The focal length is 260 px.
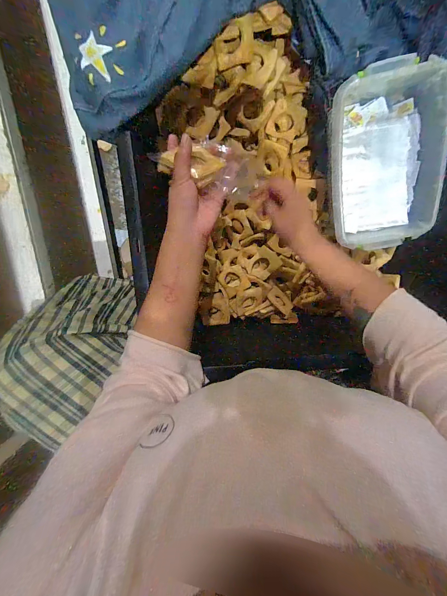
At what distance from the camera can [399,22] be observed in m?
0.329

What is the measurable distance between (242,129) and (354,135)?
0.592ft

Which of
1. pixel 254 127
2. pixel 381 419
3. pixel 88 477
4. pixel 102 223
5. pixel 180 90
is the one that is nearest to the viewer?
pixel 88 477

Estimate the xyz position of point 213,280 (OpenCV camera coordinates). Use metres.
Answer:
(-0.022, -0.037, 0.547)

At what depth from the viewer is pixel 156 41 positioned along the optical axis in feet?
1.080

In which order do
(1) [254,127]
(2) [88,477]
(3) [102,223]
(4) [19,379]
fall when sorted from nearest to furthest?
(2) [88,477] < (4) [19,379] < (1) [254,127] < (3) [102,223]

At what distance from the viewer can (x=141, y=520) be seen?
148mm

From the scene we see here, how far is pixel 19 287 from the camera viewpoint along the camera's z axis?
1.378 feet

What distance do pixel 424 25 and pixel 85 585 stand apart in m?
0.610

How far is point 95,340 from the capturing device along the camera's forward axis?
35.4cm

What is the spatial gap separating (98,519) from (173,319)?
197mm

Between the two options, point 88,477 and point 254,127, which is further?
point 254,127

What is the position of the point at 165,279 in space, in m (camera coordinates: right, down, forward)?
(-0.071, -0.023, 0.314)

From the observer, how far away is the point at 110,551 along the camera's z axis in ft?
0.452

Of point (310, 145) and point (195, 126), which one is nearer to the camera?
point (195, 126)

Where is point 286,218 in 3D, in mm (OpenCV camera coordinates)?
(126, -159, 513)

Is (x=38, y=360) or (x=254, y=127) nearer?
(x=38, y=360)

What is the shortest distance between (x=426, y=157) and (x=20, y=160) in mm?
617

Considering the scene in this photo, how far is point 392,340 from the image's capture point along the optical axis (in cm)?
28.8

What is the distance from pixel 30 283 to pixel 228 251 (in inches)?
14.06

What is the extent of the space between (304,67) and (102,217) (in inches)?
20.29

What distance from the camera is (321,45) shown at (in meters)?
0.368

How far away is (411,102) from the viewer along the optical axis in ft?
1.214
